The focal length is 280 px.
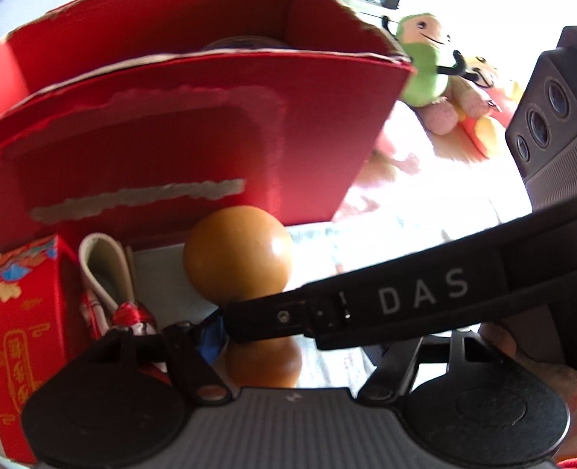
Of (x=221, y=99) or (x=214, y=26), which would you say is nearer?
(x=221, y=99)

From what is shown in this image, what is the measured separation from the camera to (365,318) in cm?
6.8

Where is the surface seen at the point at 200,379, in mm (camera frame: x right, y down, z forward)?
(-23, 38, 63)

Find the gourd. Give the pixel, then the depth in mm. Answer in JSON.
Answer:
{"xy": [238, 248], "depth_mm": 122}

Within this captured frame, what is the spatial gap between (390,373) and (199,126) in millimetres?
115

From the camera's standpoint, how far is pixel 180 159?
121 mm

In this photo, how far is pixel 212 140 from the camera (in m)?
0.117

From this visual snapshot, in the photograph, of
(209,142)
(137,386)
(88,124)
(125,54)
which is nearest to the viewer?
(137,386)

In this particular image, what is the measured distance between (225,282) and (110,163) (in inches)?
3.11

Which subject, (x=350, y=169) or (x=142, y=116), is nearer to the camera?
(x=142, y=116)

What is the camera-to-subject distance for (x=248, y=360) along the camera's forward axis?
11.6 cm

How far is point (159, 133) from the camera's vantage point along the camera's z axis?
0.104 m

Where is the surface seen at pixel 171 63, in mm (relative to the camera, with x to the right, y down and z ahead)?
(-41, -60, 78)

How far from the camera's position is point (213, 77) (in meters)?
0.089

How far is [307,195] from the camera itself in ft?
0.565

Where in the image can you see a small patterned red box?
(20, 312)

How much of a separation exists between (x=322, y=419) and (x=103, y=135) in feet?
0.414

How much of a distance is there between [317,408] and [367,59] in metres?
0.123

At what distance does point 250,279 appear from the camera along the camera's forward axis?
0.400 feet
